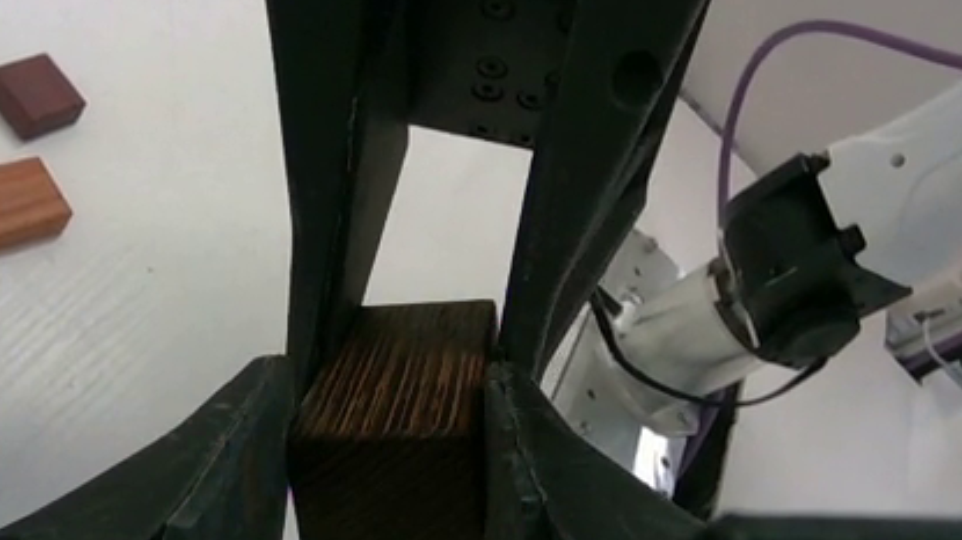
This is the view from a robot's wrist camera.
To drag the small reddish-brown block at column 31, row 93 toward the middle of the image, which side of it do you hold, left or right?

Right

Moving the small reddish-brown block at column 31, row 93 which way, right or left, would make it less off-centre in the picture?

Right

